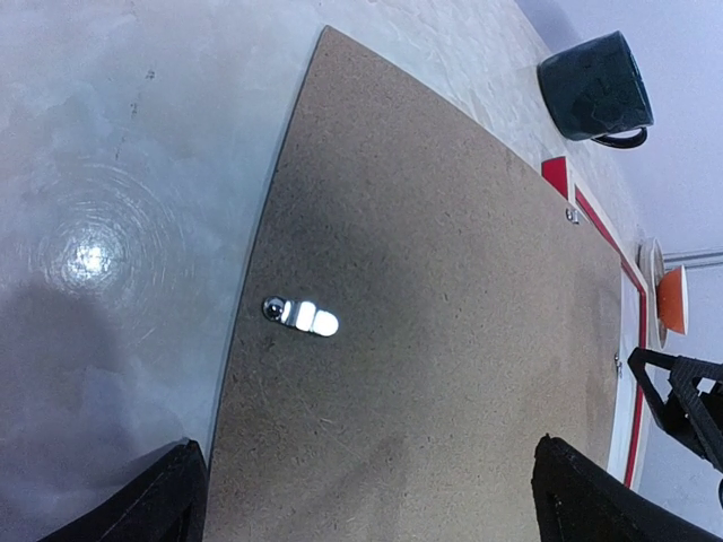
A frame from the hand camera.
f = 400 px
Q1. From this vantage point, how far off is the point at (x=364, y=420), in mm?
A1. Approximately 130 millimetres.

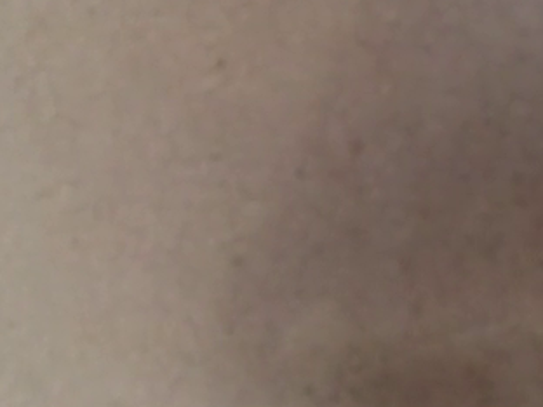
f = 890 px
Q2. From this vantage point, how far off is the point at (x=113, y=395), in mm?
A2. Approximately 150 millimetres.

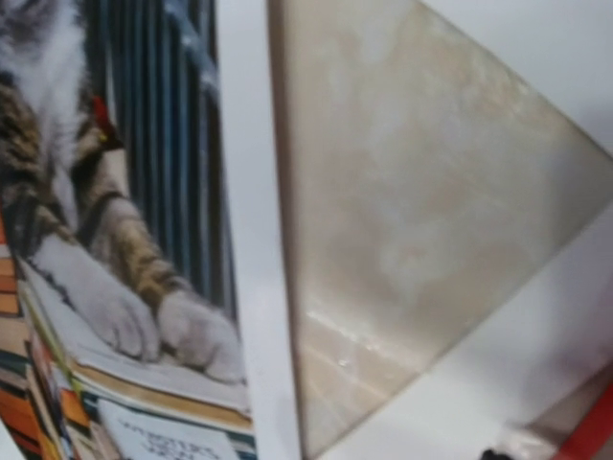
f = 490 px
Q3. From this vantage point, how far off is the printed book cover at pixel (x=163, y=431), in mm?
A3. Approximately 169 millimetres.

